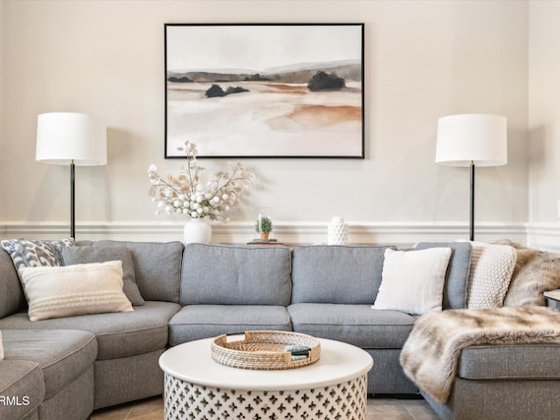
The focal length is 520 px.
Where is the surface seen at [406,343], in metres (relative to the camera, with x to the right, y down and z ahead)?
(0.60, 0.64, 2.47)

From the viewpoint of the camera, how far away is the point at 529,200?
3.74 meters

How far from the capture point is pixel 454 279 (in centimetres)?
288

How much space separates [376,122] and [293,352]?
2.32 meters

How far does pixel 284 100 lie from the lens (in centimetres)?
369

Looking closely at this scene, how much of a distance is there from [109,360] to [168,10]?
8.17 ft

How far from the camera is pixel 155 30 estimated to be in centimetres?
370

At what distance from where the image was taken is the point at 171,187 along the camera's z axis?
3.63 metres

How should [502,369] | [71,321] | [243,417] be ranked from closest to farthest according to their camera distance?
1. [243,417]
2. [502,369]
3. [71,321]

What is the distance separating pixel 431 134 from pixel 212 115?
1.58 metres

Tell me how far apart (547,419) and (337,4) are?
291 centimetres

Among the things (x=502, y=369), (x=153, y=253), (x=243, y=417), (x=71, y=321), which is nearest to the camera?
(x=243, y=417)

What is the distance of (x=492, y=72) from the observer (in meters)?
3.74

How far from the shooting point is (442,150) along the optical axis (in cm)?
336

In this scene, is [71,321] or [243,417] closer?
[243,417]

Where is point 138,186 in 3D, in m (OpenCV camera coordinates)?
(-1.02, -0.17, 3.70)

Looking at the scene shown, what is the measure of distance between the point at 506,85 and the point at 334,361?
2.78m

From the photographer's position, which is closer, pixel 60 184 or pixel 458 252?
pixel 458 252

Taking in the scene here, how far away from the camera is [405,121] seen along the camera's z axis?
12.2 ft

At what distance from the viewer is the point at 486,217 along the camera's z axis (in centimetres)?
375

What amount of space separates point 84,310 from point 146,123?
158 centimetres

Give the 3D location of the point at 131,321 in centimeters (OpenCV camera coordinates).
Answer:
(-74, 55, 255)

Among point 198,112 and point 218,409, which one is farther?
point 198,112
